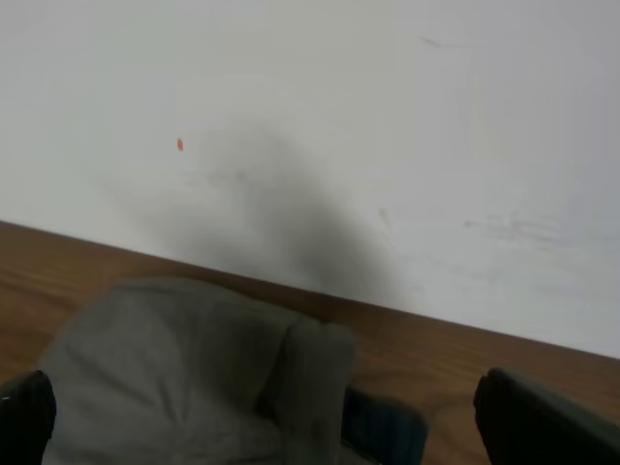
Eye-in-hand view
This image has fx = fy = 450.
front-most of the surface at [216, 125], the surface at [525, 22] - the surface at [525, 22]
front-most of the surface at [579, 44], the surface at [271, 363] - the surface at [579, 44]
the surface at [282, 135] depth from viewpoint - 34.0 centimeters
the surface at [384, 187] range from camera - 36.2 centimeters
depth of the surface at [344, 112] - 31.7 centimeters
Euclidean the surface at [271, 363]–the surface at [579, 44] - 27.1 centimeters
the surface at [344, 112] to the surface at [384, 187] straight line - 7.4 centimeters
